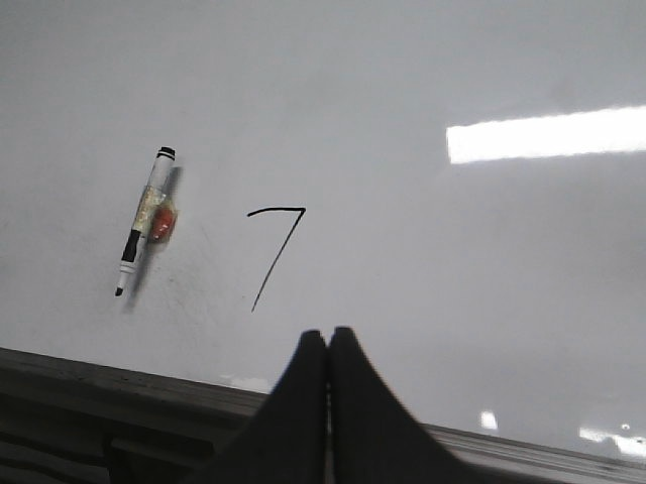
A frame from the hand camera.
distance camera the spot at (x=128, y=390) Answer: Approx. 0.406 m.
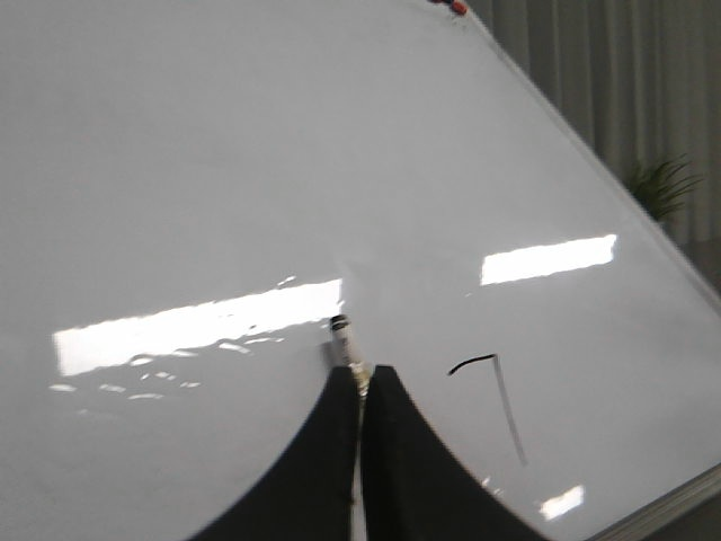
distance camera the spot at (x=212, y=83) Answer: Approx. 0.502 m.
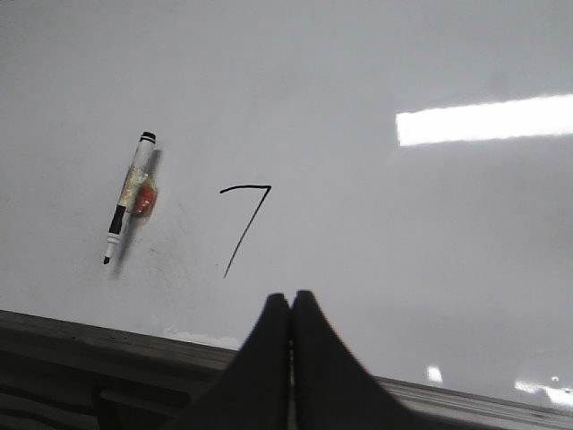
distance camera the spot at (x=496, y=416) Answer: Approx. 0.275 m.
